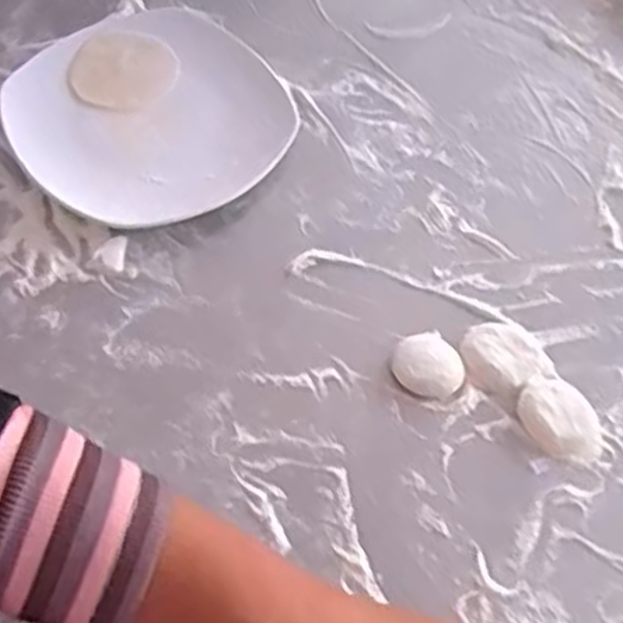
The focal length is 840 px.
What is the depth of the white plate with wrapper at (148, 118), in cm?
56.3
